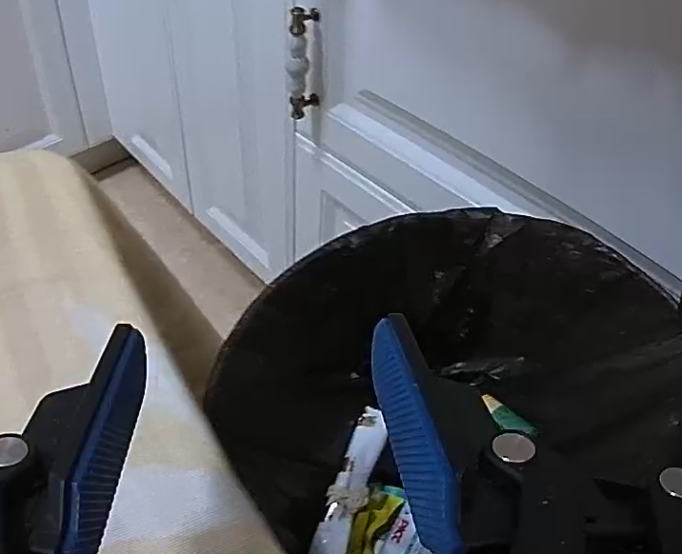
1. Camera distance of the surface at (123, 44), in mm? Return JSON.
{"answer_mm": 867}
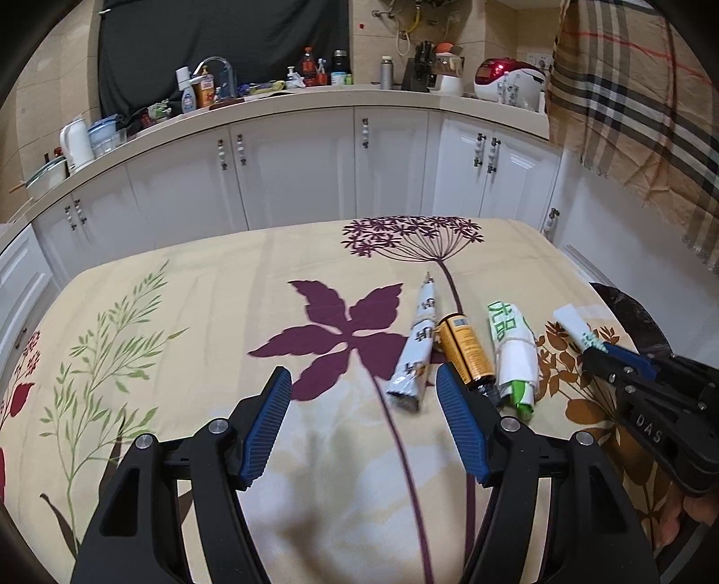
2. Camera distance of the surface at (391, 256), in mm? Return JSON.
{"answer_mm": 268}
